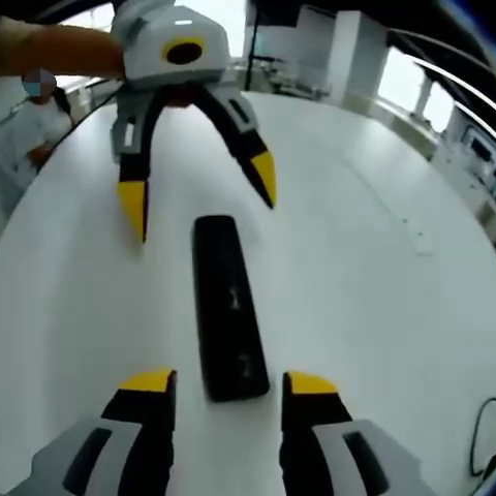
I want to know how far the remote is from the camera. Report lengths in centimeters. About 15 cm.
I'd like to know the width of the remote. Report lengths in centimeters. Roughly 4 cm.
